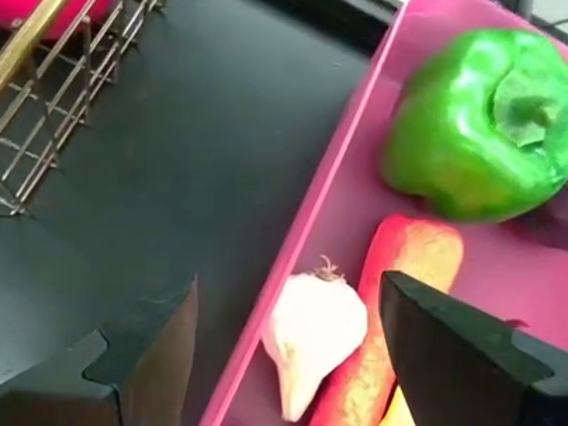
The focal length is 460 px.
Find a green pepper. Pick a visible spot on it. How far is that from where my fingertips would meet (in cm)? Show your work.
Where the fingertips would meet: pixel (300, 297), depth ≈ 10.9 cm
Green pepper: pixel (481, 149), depth ≈ 17.6 cm
Forward = object depth − fingertip depth = 17.6 − 10.9 = 6.7 cm
Right of the fingertips ≈ 7.7 cm
Down from the fingertips ≈ -4.5 cm
Straight-line distance = √(forward² + right² + down²) = √(6.7² + 7.7² + (-4.5)²) = 11.2 cm
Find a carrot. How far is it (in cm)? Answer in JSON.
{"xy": [416, 243], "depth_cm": 19.8}
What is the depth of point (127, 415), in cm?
6.3
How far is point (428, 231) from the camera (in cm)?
20.0
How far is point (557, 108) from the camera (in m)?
0.160
